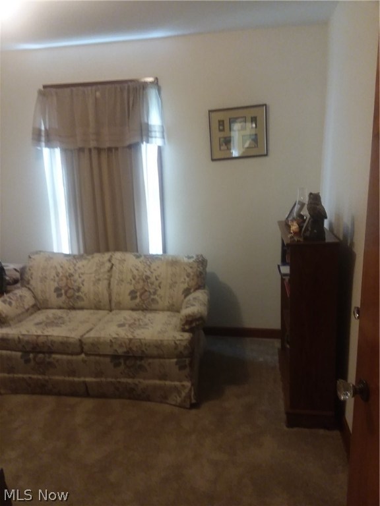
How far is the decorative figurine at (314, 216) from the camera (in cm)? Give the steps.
Edge pixels: (317, 192), (313, 241)
Actual size ≈ 25.3 cm
Apparent size = √((317 - 313)² + (241 - 192)²) = 49 px
Focal length ≈ 390 px
Depth = focal length × actual size / apparent size = 390 × 25.3 / 49 = 201.4 cm
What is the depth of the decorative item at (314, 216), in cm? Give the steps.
Edge pixels: (318, 192), (313, 241)
Actual size ≈ 25.3 cm
Apparent size = √((318 - 313)² + (241 - 192)²) = 49 px
Depth = focal length × actual size / apparent size = 390 × 25.3 / 49 = 201.4 cm
